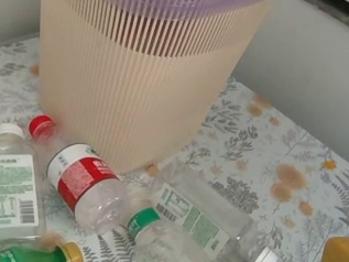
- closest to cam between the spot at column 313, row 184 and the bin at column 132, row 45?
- the bin at column 132, row 45
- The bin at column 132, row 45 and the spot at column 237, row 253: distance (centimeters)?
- around 25.0 cm
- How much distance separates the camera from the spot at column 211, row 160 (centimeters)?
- around 63.1 cm
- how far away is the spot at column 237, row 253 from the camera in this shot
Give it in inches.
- around 19.0 in
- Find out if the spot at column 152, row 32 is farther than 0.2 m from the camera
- yes
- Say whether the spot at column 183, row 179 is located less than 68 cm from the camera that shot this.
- yes
